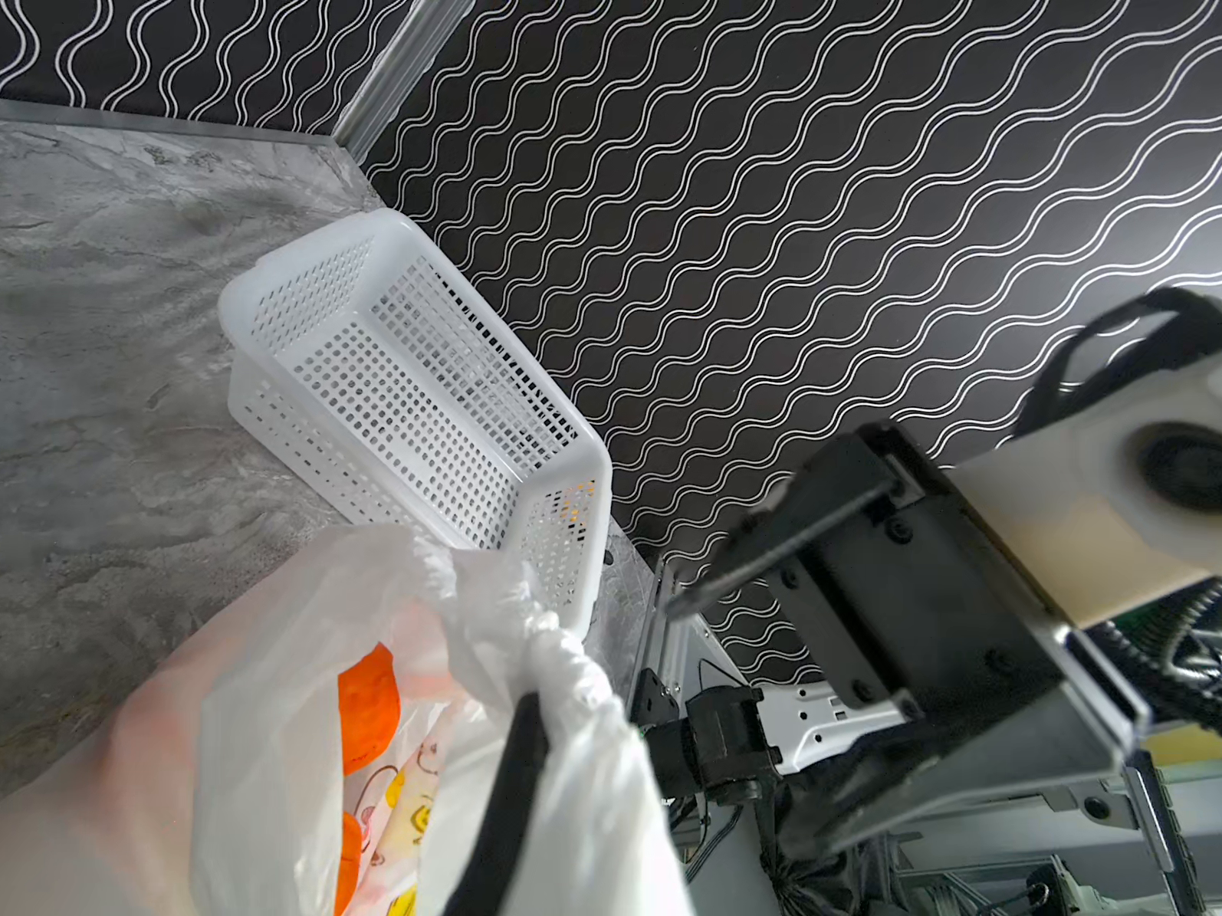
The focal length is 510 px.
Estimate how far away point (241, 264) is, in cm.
45.5
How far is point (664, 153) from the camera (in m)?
0.601
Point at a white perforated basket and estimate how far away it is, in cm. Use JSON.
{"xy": [393, 391], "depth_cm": 52.5}
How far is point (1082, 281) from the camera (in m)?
0.507
